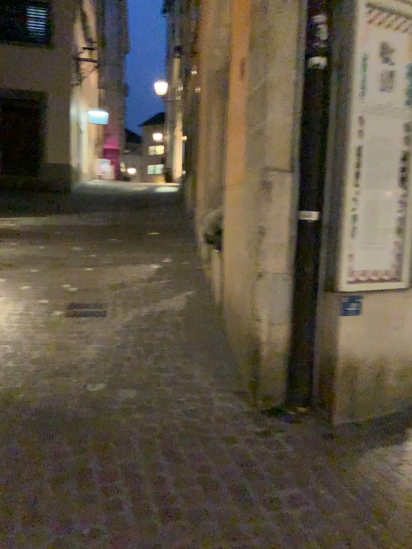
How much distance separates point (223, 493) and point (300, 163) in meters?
1.78

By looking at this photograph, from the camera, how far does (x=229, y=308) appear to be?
3.45 m

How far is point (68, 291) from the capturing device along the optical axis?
486 centimetres

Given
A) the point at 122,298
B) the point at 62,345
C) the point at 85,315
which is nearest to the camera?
the point at 62,345

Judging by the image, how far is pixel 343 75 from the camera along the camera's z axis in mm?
2504

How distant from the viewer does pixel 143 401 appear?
272 cm

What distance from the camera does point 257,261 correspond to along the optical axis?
267cm

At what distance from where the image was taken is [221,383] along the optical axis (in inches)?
119

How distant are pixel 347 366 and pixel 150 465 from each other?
4.16 feet

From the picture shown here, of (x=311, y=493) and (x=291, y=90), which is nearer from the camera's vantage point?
(x=311, y=493)

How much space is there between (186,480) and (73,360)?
1515 millimetres

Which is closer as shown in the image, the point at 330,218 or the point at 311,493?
the point at 311,493

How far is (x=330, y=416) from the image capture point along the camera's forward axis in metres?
2.64

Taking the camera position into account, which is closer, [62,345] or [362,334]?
[362,334]

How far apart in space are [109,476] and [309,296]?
143 centimetres

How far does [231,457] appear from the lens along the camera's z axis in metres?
2.20

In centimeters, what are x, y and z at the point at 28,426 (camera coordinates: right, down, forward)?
(-93, 83, 239)

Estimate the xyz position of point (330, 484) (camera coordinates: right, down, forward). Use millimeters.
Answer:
(555, 958, 2025)

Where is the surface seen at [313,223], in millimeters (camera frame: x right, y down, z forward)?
(625, -263, 2643)

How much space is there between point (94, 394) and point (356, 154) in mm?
2084

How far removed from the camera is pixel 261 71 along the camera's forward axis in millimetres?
2627

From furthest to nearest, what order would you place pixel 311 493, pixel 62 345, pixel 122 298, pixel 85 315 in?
pixel 122 298
pixel 85 315
pixel 62 345
pixel 311 493

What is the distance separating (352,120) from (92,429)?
2.19 meters
